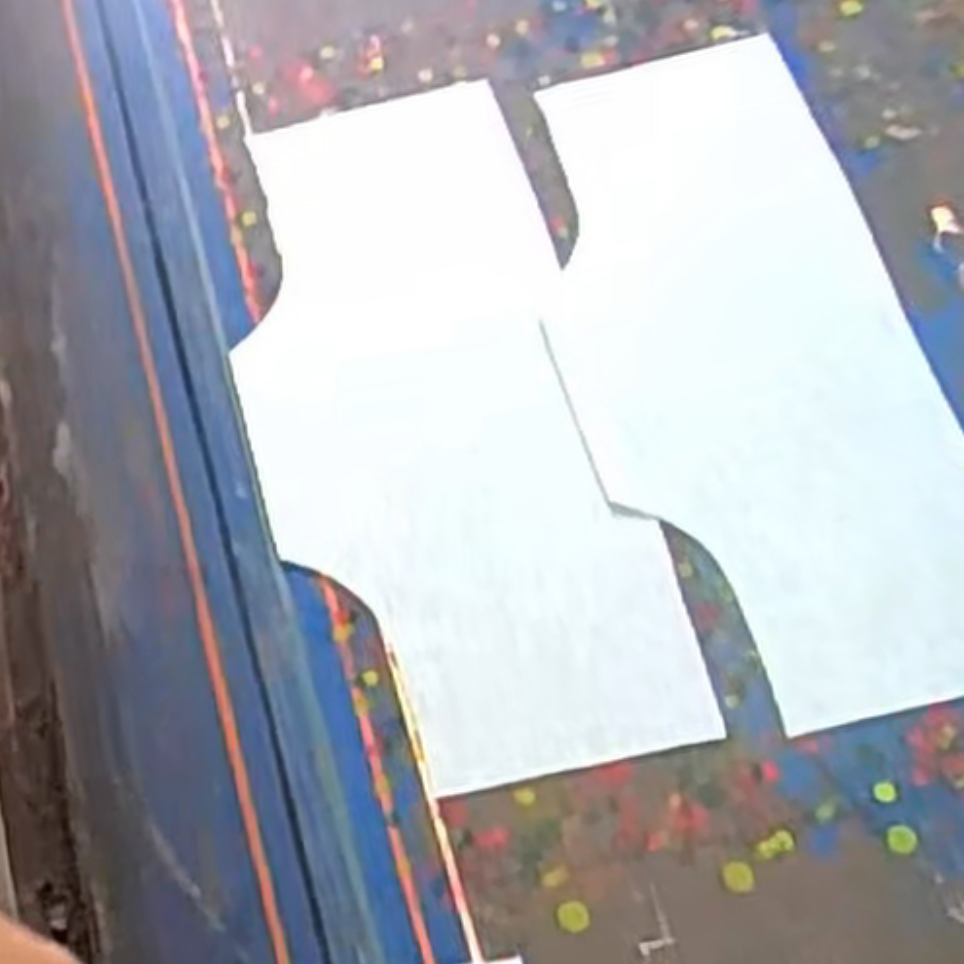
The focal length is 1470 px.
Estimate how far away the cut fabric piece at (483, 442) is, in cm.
55.8
